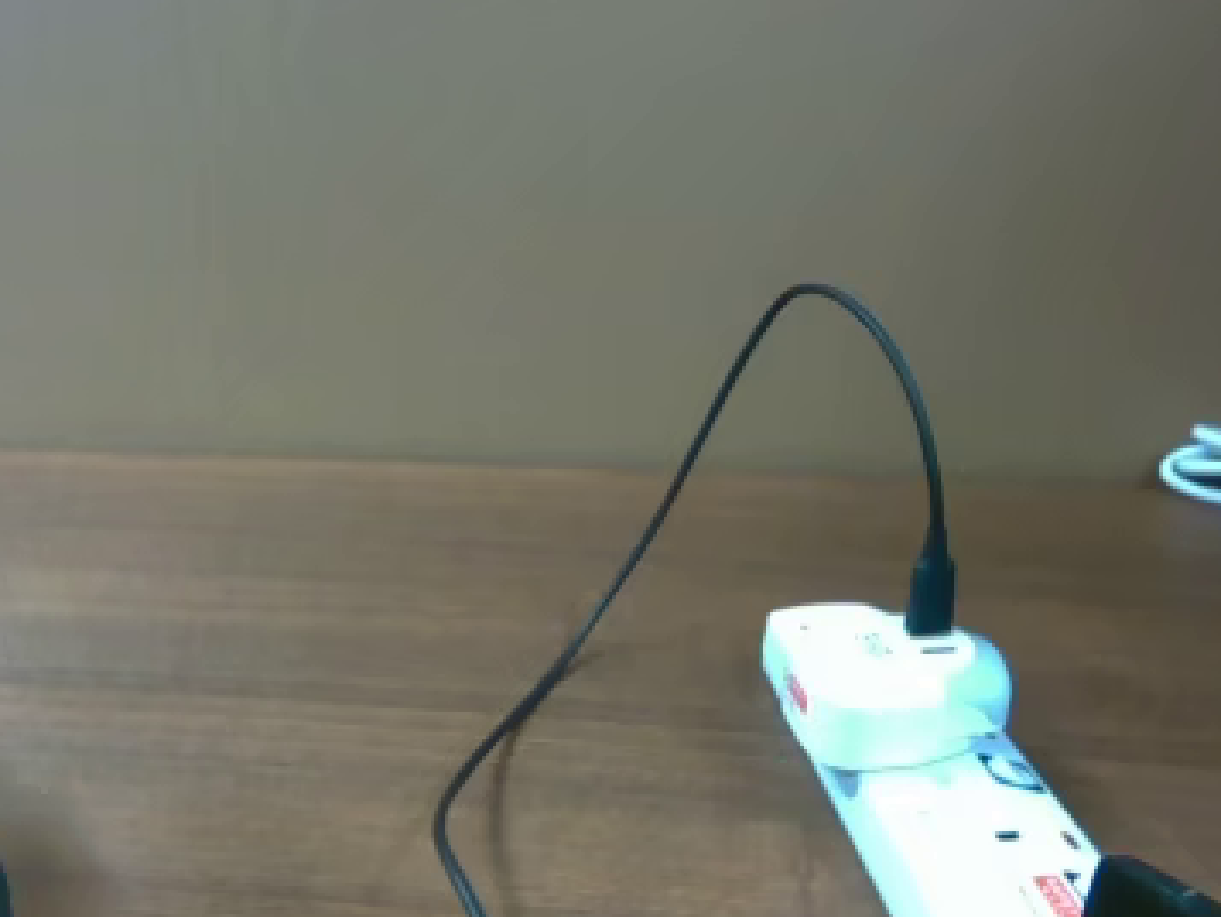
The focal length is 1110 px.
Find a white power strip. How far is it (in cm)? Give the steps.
Pixel: (976, 850)
Edge pixels: (875, 889), (1052, 798)
Size in the image = √((1052 − 875)² + (889 − 798)²) = 199 px
Real size ≈ 6.4 cm
Depth = focal length × real size / size in the image = 1110 × 6.4 / 199 = 35.7 cm
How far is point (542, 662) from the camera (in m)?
0.462
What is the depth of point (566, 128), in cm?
57.3
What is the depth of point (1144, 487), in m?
0.621
